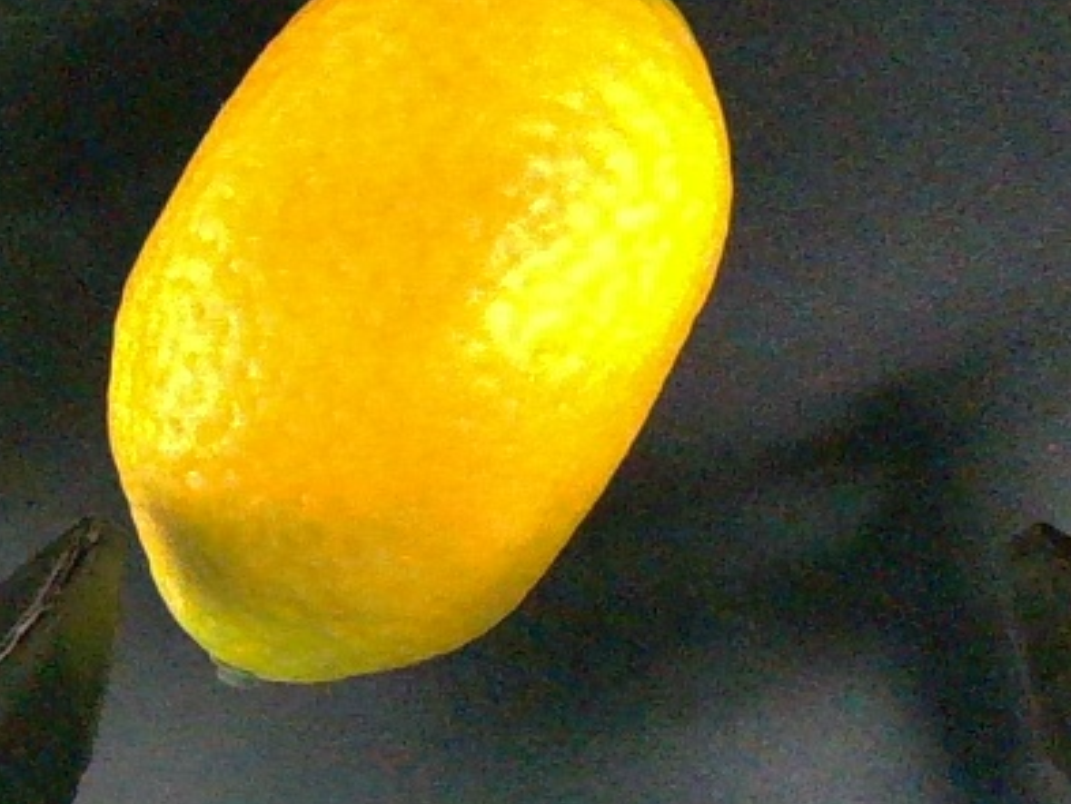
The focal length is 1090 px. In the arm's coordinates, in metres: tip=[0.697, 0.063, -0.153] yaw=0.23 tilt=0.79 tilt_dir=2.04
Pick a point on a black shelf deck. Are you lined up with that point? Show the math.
Black shelf deck: pixel (900, 61)
Spot straight below the gripper: (549, 561)
Offset right in the picture ≈ 0.039 m
Offset up in the picture ≈ 0.061 m
Picture right, in the arm's axes = (cos(yaw), sin(yaw)) = (cos(0.23), sin(0.23)) = (0.974, 0.228)
Picture up, in the arm's axes = (-sin(yaw), cos(yaw)) = (-0.228, 0.974)
Move = offset right * picture right + offset up * picture up = 0.039 * (0.974, 0.228) + 0.061 * (-0.228, 0.974) = (0.024, 0.068) m
Goal = tip + move = (0.697, 0.063) + (0.024, 0.068) = (0.721, 0.131) m
Length of the move = sqrt(0.024^2 + 0.068^2) = 0.072 m
Lined up (within 0.02 m)? 0.072 >= 0.02, so no
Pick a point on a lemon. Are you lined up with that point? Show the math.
Lemon: pixel (423, 309)
Spot straight below the gripper: (549, 561)
Offset right in the picture ≈ -0.009 m
Offset up in the picture ≈ 0.020 m
Picture right, in the arm's axes = (cos(yaw), sin(yaw)) = (cos(0.23), sin(0.23)) = (0.974, 0.228)
Picture up, in the arm's axes = (-sin(yaw), cos(yaw)) = (-0.228, 0.974)
Move = offset right * picture right + offset up * picture up = -0.009 * (0.974, 0.228) + 0.020 * (-0.228, 0.974) = (-0.013, 0.017) m
Goal = tip + move = (0.697, 0.063) + (-0.013, 0.017) = (0.684, 0.080) m
Length of the move = sqrt((-0.013)^2 + 0.017^2) = 0.021 m
Lined up (within 0.02 m)? 0.021 >= 0.02, so no
